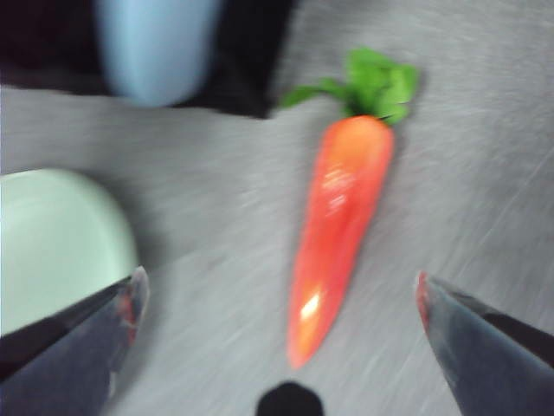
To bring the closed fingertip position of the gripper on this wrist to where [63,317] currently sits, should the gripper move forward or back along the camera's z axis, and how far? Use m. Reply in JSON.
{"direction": "back", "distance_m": 0.038}

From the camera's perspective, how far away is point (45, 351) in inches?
3.21

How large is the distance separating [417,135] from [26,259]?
291 mm

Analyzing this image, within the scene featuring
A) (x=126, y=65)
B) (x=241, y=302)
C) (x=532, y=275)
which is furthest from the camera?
(x=241, y=302)

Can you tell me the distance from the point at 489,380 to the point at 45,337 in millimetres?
104

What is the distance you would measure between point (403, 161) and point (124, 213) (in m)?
0.20

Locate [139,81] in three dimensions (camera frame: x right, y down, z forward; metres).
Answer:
(-0.069, -0.060, 0.187)

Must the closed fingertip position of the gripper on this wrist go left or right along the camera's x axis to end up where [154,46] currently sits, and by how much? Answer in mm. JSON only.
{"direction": "left", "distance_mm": 55}

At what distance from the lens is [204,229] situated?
0.27 m

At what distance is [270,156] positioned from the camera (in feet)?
0.88

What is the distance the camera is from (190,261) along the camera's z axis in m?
0.26

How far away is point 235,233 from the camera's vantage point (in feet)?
0.85

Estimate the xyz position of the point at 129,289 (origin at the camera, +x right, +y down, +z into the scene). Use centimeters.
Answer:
(-4.5, 2.4, 11.5)

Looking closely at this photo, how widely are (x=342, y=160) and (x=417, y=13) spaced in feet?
0.44

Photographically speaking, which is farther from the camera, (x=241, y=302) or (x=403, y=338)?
(x=241, y=302)

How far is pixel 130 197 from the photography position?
0.29 m

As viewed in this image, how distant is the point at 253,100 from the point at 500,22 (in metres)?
0.17

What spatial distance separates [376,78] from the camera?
23.1 centimetres

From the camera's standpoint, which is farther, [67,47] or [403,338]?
[67,47]

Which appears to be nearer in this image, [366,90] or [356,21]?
[366,90]

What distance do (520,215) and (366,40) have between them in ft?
0.50

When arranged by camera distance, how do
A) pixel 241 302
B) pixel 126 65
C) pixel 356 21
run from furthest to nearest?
1. pixel 356 21
2. pixel 241 302
3. pixel 126 65

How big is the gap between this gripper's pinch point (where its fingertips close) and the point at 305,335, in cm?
9.2

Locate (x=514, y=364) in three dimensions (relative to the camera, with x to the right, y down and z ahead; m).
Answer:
(0.052, 0.035, 0.088)

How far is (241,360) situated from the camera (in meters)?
0.24

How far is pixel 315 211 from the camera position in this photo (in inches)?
8.71

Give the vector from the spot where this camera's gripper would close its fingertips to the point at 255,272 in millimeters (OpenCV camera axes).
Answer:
(-18, 16, 115)
